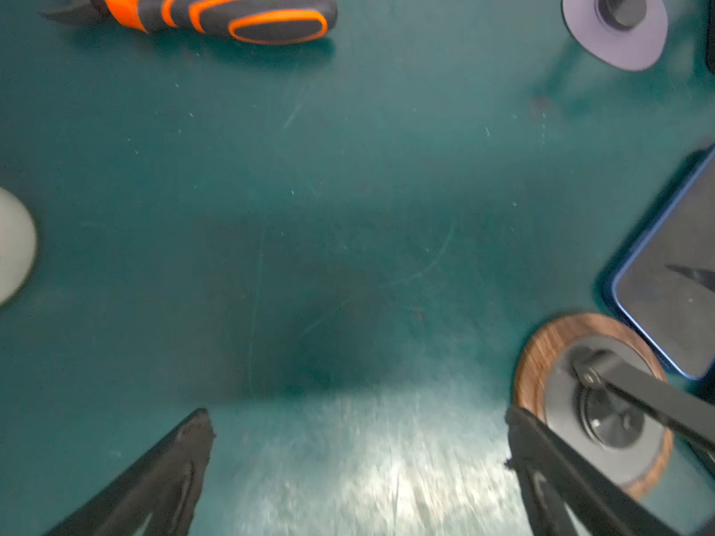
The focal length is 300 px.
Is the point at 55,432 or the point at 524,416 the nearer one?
the point at 524,416

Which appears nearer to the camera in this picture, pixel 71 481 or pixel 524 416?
pixel 524 416

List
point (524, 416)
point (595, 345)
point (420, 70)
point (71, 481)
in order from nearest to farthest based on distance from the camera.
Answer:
point (524, 416)
point (71, 481)
point (595, 345)
point (420, 70)

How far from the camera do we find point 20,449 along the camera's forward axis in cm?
13.6

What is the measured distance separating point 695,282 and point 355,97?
0.24m

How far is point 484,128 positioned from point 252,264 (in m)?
0.16

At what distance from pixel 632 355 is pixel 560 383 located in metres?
0.05

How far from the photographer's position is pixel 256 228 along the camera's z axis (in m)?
0.16

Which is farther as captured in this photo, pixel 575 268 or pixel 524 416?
pixel 575 268

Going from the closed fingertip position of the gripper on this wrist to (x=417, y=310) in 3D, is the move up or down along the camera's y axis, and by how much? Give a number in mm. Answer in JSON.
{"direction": "up", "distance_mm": 27}

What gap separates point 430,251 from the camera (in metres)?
0.17

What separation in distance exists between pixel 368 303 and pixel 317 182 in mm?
69

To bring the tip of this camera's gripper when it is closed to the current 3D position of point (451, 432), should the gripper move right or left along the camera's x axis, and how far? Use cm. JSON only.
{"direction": "right", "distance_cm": 4.9}

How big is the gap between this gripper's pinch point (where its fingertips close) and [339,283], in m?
0.08

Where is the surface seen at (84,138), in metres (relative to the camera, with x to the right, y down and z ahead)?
(-0.143, -0.064, 0.156)

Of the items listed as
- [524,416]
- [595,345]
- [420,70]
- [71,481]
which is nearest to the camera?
[524,416]

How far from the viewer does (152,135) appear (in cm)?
16.1

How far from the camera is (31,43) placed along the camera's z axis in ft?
0.52

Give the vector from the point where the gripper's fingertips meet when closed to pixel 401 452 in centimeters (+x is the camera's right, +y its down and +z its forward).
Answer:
(2.3, 3.9, 5.9)

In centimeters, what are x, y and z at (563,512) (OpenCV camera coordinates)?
(5.5, 6.1, 8.1)

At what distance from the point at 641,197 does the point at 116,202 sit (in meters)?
0.32

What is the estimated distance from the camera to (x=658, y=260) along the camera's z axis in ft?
0.60

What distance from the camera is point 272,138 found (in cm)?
16.8

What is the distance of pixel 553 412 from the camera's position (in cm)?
15.7

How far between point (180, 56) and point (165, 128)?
0.138 feet

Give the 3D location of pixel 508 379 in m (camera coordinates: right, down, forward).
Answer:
(0.083, 0.057, 0.166)

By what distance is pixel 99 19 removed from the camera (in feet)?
0.53
